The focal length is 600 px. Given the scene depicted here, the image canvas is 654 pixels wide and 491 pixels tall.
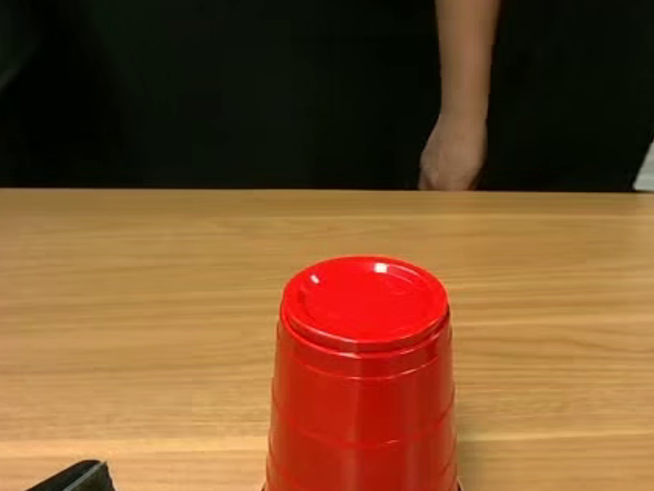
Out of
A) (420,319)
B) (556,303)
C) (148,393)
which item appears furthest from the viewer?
(556,303)

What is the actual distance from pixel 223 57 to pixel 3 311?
0.331 m

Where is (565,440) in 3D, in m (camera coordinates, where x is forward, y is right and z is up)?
(0.300, 0.126, -0.103)

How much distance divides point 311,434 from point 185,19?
1.695 feet

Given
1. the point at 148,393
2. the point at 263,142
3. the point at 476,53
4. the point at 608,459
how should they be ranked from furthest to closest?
the point at 263,142 → the point at 476,53 → the point at 148,393 → the point at 608,459

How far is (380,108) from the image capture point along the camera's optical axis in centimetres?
64.5

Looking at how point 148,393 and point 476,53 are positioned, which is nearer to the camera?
point 148,393

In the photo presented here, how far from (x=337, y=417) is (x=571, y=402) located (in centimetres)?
18.8

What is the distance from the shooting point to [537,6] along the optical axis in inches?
22.89

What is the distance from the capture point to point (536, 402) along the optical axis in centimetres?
32.8

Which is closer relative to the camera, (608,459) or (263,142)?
(608,459)

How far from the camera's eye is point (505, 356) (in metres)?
0.368

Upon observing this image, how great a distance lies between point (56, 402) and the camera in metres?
0.341

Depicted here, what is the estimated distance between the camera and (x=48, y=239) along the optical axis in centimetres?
52.6

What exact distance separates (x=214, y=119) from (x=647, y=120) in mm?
461

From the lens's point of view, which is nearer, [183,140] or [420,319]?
[420,319]

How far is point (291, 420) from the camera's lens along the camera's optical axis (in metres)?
0.212

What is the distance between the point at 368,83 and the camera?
63.5 centimetres

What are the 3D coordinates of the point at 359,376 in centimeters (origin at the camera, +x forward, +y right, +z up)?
(19.5, 1.1, -4.3)

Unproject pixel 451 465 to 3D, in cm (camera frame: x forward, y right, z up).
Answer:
(23.3, 5.0, -8.9)

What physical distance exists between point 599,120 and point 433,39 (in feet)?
0.647

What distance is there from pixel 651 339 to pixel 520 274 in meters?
0.112

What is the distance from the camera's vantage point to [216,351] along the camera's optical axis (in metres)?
0.380
